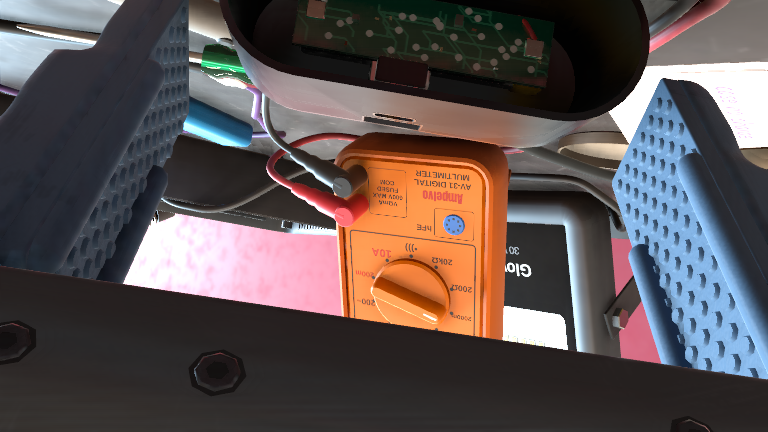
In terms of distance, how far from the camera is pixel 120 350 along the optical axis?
0.062 m

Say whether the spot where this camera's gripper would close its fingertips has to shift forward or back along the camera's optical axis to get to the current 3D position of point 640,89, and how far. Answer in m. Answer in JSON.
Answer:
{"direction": "forward", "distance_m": 0.059}

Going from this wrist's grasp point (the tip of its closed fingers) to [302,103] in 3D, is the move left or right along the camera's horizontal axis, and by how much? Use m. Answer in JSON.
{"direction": "left", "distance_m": 0.024}

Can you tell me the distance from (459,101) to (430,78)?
37 mm

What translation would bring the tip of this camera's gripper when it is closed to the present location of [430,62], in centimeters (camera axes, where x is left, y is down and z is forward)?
(-0.3, -0.8, 0.4)

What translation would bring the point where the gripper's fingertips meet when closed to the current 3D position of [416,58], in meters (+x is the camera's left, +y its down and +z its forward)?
(0.000, -0.008, 0.004)

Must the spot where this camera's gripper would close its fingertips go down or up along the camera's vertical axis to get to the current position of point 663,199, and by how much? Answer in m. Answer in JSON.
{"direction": "down", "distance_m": 0.022}

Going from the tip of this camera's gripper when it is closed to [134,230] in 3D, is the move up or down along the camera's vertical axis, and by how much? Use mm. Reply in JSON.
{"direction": "down", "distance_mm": 28}

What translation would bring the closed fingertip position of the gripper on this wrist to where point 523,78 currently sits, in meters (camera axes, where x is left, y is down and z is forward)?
(-0.023, -0.004, 0.005)

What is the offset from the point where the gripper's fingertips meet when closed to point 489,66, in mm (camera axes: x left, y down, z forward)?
(-16, -7, 5)

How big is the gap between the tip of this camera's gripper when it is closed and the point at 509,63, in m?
0.022

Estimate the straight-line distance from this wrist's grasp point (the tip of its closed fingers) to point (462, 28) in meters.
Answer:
0.019

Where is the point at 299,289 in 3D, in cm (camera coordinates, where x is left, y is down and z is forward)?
(19.8, 17.2, 168.0)

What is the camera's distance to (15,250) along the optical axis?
0.268 feet

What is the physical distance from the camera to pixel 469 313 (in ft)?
1.012

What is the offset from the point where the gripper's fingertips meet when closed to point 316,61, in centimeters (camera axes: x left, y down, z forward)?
(2.3, -1.0, 1.5)

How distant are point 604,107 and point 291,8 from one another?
0.076 metres

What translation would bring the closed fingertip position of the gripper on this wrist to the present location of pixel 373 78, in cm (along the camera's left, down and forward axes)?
(0.9, -0.4, 0.4)

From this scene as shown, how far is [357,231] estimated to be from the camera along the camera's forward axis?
1.031ft

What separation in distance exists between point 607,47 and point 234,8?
3.08 inches
